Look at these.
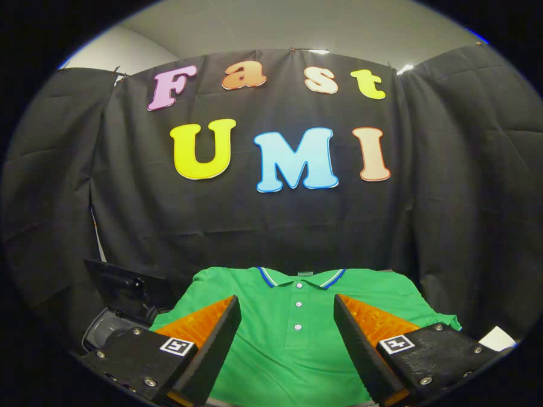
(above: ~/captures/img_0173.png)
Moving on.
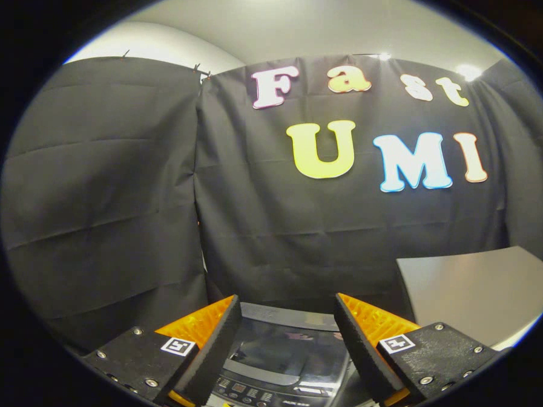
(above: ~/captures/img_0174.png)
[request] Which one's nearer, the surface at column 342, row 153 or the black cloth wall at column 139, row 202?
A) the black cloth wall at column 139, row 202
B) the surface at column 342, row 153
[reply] A
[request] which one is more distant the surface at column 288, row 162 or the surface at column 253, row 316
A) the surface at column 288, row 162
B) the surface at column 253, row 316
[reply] A
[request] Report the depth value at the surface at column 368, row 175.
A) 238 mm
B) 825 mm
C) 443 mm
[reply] B
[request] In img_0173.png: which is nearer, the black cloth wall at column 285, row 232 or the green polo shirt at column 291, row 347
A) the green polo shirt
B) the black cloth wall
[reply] A
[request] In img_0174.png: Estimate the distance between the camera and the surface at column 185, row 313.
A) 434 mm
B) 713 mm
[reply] B
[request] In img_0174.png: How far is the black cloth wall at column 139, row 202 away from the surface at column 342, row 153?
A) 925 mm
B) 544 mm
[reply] A
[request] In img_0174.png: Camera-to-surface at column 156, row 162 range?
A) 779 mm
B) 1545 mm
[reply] A
